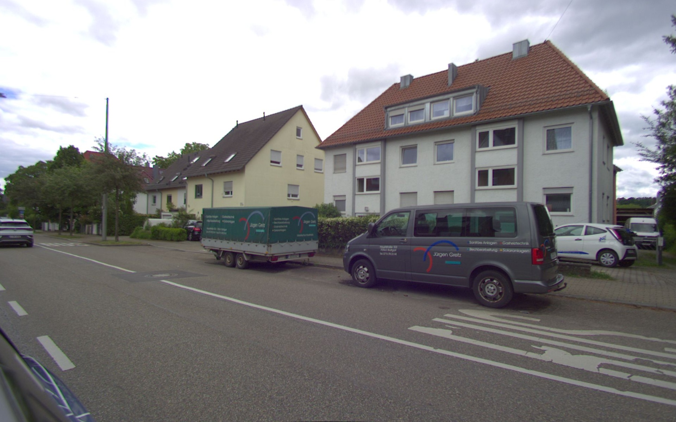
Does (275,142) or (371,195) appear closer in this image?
(371,195)

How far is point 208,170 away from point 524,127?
25168 mm

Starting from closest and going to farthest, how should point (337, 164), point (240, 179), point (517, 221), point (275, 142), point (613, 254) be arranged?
point (517, 221) < point (613, 254) < point (337, 164) < point (240, 179) < point (275, 142)

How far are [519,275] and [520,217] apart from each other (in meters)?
1.00

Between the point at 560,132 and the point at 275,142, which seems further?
the point at 275,142

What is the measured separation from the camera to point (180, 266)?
12763mm

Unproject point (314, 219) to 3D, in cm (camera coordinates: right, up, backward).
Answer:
(-64, -33, -1210)

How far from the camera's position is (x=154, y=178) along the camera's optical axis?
60.7 meters

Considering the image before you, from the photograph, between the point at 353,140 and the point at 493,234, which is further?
the point at 353,140

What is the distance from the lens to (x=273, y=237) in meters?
10.7

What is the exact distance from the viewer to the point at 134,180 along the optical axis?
23.8 metres

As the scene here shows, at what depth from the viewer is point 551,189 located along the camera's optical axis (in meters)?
16.0

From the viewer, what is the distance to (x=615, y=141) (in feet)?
69.7

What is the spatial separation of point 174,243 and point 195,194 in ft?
31.7

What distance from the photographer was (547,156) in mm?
16056

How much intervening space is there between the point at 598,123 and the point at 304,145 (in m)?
22.8

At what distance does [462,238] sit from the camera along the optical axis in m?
6.88

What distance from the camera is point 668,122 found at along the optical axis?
18.8 meters

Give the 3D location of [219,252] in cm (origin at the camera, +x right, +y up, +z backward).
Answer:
(-415, -152, -1293)

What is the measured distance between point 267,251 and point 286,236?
0.81m

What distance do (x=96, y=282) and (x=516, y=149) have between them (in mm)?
17305

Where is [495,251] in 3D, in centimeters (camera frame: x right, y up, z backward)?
(298, -75, -645)

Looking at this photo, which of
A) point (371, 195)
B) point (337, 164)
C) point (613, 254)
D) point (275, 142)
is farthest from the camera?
point (275, 142)
